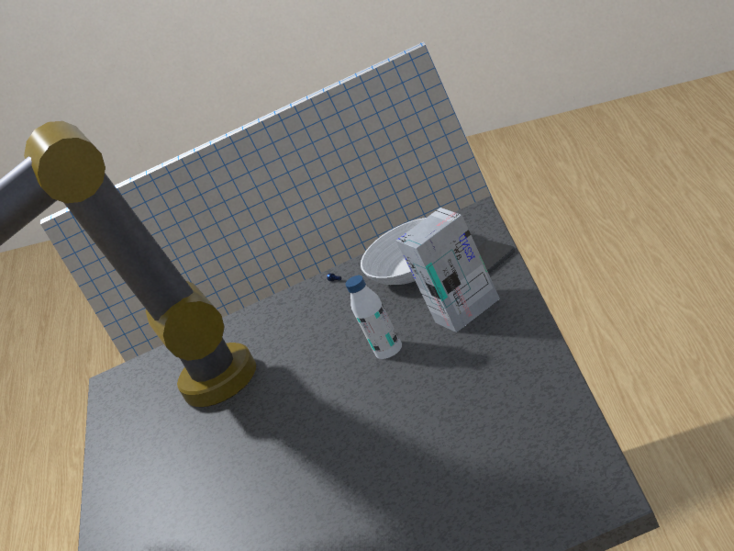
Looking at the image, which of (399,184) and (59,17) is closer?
(399,184)

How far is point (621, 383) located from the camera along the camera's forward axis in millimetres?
3608

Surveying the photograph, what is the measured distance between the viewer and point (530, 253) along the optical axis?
4.29 metres

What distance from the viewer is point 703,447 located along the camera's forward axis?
10.802 feet

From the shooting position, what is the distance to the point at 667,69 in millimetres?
4770

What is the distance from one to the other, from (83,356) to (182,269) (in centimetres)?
201.8

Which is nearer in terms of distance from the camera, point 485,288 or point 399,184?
point 485,288

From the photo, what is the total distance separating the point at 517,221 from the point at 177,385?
2.13 m

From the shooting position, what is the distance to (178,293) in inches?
95.23

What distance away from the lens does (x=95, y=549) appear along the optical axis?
2.28m

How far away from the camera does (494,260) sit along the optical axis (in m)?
2.48

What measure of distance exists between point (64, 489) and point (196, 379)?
6.334ft

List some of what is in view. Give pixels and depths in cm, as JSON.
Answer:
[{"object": "bottle", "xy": [372, 319], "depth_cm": 234.6}]

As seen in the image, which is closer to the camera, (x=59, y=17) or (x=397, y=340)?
(x=397, y=340)

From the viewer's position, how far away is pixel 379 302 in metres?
2.35

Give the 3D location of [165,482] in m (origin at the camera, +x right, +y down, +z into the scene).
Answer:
(-0.320, 0.329, 2.351)

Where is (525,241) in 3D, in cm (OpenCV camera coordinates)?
(46.7, -10.2, 436.5)

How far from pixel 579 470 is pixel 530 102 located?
3144 mm
